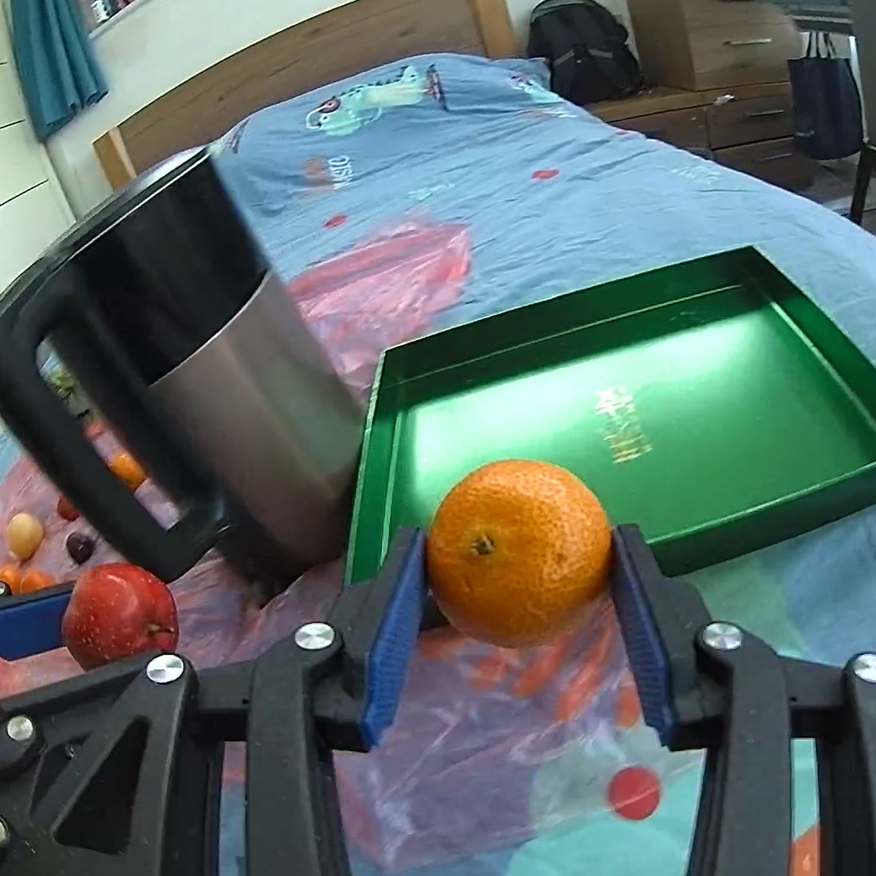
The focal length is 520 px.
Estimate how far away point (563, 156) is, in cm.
78.1
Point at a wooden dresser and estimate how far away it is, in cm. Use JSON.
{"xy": [710, 31], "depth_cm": 124.6}
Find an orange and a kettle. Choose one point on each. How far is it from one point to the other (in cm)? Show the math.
Orange: pixel (520, 550), depth ≈ 10.4 cm
Kettle: pixel (252, 376), depth ≈ 23.0 cm
Difference across the image ≈ 13.6 cm
Depth difference = 23.0 - 10.4 = 12.6 cm
Straight-line distance = √(difference across the image² + depth difference²) = √(13.6² + 12.6²) = 18.5 cm
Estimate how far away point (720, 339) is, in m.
0.338
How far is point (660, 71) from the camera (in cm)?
150.0
